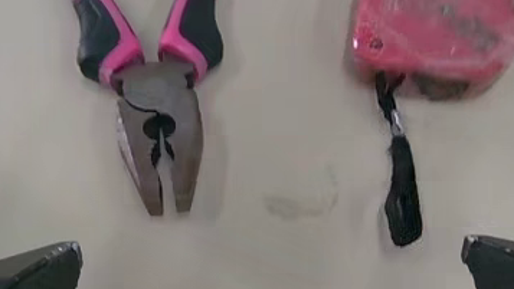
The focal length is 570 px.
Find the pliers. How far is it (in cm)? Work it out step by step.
Pixel: (156, 104)
Edge pixels: (76, 55), (221, 43)
Span in pixels = sqrt((221 - 76)^2 + (55 - 43)^2) = 145 px
True span ≈ 5.4 cm
Depth = focal length * true span / span in pixels = 570 * 5.4 / 145 = 21.2 cm
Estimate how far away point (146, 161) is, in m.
0.184
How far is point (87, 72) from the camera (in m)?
0.208
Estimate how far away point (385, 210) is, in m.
0.187
